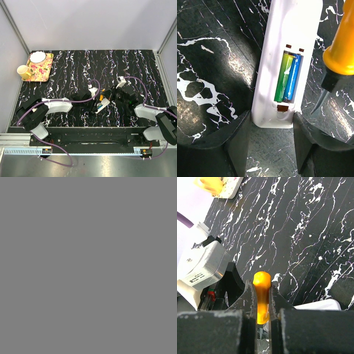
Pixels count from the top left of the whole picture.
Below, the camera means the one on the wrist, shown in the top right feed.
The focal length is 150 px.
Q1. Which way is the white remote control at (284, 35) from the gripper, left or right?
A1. Right

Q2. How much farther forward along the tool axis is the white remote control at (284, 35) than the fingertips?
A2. 4.0 centimetres

